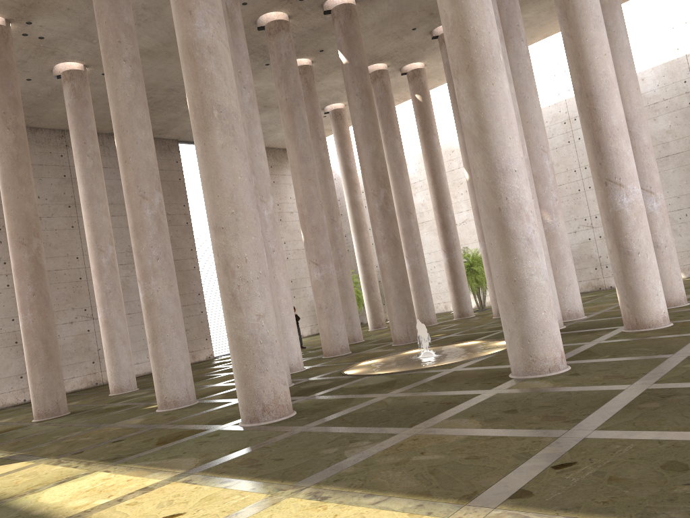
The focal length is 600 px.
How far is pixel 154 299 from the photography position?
12.4m

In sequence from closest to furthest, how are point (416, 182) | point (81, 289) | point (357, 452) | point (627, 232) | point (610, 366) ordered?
point (357, 452) → point (610, 366) → point (627, 232) → point (81, 289) → point (416, 182)

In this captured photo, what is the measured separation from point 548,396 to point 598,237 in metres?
19.7

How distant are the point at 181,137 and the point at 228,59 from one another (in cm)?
1986

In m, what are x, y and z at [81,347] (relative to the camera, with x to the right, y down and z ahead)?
(-10.34, 3.46, 23.48)

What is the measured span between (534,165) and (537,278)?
7852 millimetres

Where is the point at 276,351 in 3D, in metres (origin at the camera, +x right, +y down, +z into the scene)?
(-1.03, 1.40, 9.04)

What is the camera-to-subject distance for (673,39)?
22.5 m

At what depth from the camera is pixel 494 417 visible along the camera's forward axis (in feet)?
21.6

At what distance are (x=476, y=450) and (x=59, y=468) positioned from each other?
5974mm

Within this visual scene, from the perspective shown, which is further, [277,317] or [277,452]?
[277,317]

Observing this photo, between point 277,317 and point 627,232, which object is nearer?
point 627,232

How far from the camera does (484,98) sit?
8.78 metres

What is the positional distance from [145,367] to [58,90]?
11.4 meters

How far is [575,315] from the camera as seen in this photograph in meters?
15.3

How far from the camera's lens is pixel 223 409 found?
11.1 meters

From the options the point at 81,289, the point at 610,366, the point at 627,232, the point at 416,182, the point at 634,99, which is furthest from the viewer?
the point at 416,182

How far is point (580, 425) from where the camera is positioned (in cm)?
566

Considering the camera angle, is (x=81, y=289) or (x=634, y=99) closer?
(x=634, y=99)

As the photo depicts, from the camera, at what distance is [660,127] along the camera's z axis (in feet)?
75.7

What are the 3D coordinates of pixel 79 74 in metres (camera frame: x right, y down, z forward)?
(-8.44, -5.86, 19.01)

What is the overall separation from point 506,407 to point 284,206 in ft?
87.3

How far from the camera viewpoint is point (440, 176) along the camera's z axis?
2406cm
